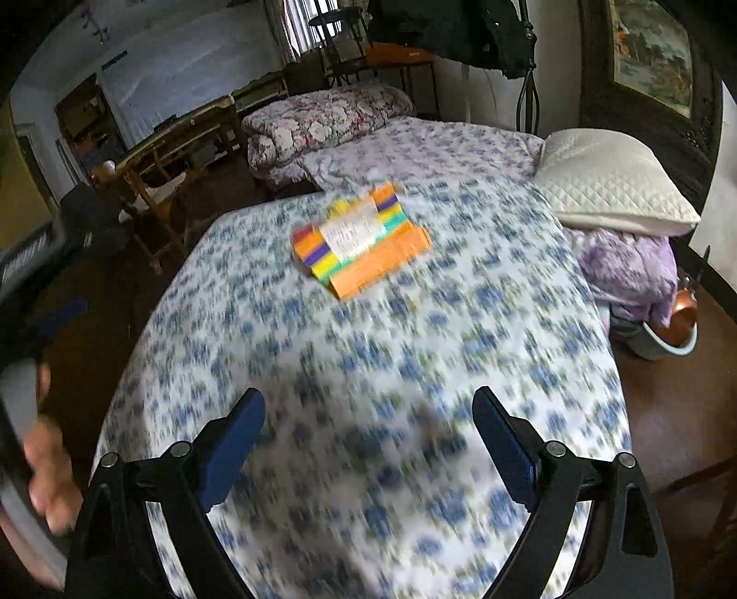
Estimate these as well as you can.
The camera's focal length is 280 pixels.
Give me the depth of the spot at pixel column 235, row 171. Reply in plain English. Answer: From the look of it, the spot at pixel column 235, row 171 is 214.7 centimeters from the camera.
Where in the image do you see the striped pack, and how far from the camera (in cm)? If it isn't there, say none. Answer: column 362, row 237, 24.9 centimeters
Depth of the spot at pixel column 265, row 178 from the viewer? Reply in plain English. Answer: From the lens, the spot at pixel column 265, row 178 is about 124.6 centimeters away.
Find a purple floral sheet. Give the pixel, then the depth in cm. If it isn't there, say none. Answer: column 438, row 143, 96.0 centimeters
